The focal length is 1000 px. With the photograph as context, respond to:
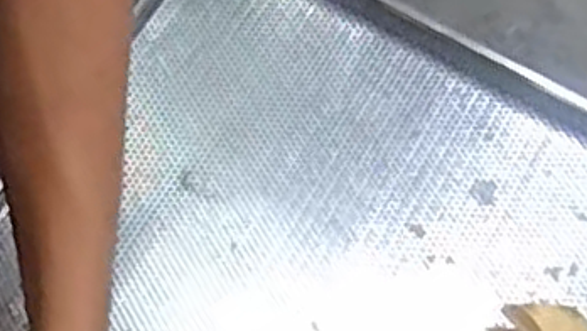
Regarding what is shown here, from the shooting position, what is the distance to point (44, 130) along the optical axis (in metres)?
0.43

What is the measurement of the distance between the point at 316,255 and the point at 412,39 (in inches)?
7.13

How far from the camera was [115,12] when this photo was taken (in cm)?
43.1

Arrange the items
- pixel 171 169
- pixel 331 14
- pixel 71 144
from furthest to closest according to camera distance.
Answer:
pixel 331 14
pixel 171 169
pixel 71 144

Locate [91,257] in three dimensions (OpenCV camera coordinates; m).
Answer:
(-0.088, 0.040, 0.429)

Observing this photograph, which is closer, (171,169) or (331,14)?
(171,169)

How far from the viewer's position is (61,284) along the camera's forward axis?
43.1 centimetres

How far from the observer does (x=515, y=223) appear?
2.262 feet

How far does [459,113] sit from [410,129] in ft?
0.12

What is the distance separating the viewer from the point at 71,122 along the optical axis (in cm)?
43.0

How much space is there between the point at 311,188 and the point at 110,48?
269 mm

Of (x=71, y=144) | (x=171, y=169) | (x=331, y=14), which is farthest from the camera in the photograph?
(x=331, y=14)

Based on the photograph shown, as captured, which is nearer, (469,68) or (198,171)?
(198,171)

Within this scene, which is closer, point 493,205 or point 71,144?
point 71,144

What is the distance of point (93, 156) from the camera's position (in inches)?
17.03

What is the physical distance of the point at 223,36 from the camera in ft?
2.30

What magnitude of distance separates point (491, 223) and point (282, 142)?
0.15m

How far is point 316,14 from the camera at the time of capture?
2.363 feet

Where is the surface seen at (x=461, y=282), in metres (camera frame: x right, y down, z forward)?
(0.107, 0.076, 0.664)

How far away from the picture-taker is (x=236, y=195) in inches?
26.02

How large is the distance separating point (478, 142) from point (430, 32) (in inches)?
3.63

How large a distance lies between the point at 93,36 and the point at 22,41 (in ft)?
0.10

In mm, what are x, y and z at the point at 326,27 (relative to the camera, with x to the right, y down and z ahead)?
(22, -97, 721)
